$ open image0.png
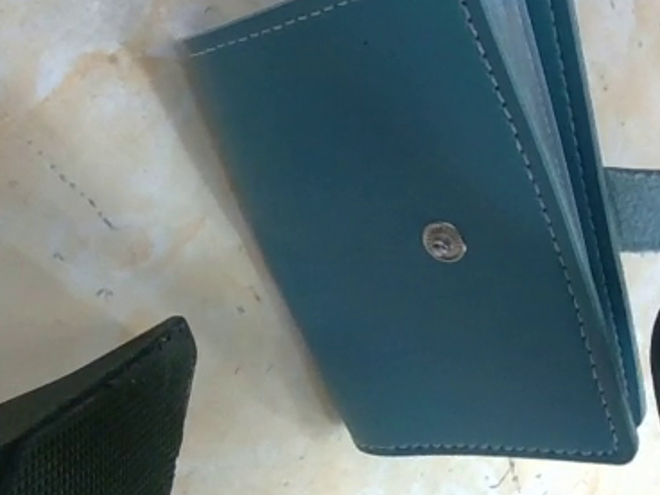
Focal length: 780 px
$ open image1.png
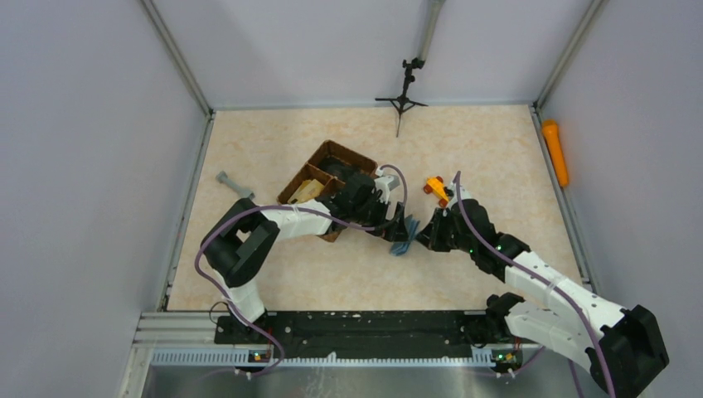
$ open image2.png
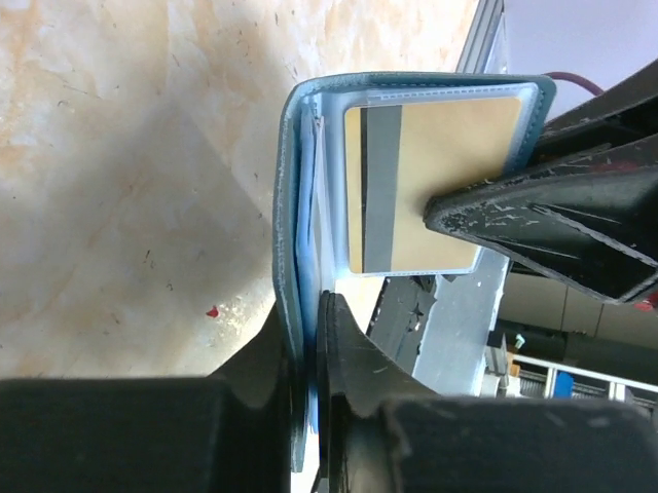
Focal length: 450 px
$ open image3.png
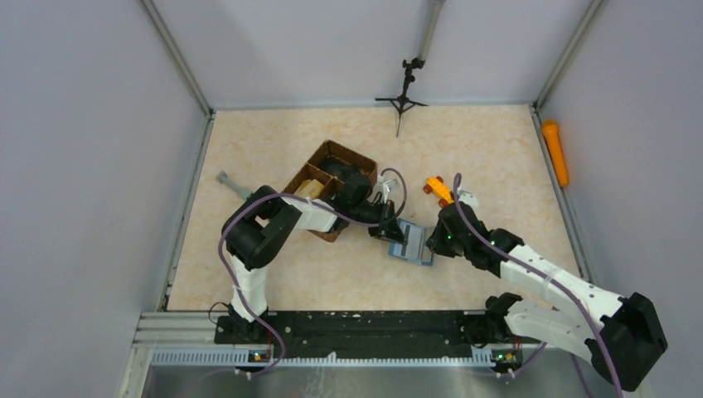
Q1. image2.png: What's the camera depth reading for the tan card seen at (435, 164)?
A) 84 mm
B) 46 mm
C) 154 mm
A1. C

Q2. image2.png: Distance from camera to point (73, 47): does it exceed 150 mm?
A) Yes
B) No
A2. B

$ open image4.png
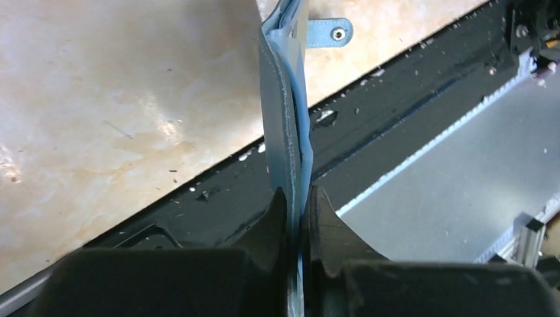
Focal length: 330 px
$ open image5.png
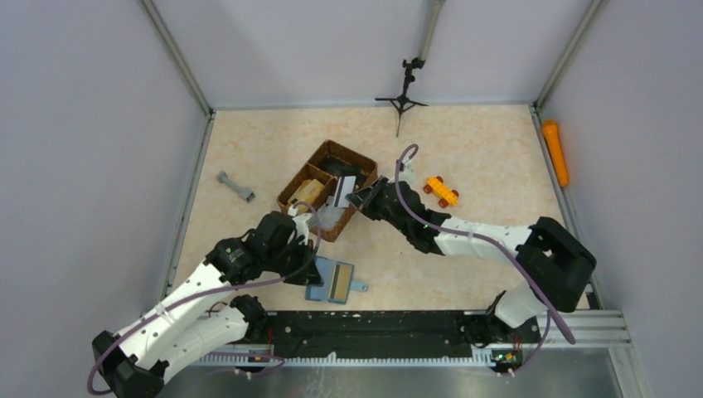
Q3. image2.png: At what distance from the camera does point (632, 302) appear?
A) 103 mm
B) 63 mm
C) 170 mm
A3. C

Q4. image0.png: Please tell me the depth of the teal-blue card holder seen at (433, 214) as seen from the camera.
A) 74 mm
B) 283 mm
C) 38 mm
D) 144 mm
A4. D

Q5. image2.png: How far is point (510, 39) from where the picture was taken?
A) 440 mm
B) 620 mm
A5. B

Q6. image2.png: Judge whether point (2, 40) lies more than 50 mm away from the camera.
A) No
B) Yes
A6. B

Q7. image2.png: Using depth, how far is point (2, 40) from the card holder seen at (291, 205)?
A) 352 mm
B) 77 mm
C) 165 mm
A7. B

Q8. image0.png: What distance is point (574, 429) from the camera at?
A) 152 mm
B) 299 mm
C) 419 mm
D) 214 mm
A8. A

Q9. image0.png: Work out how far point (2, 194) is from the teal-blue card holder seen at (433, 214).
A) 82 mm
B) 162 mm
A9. A

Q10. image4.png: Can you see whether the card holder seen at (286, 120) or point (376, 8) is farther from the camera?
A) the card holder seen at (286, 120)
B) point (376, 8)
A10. B

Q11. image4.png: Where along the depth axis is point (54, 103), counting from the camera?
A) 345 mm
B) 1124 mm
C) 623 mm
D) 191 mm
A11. D

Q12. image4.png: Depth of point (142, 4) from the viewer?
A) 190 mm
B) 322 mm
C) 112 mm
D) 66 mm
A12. A

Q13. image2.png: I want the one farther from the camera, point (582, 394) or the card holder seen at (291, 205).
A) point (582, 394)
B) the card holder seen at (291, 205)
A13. A

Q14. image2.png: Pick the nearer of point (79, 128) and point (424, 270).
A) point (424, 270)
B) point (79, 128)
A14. B

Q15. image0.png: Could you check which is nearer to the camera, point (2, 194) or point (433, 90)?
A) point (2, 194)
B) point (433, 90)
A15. B

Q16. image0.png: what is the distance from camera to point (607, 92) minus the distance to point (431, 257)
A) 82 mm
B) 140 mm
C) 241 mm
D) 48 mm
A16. A

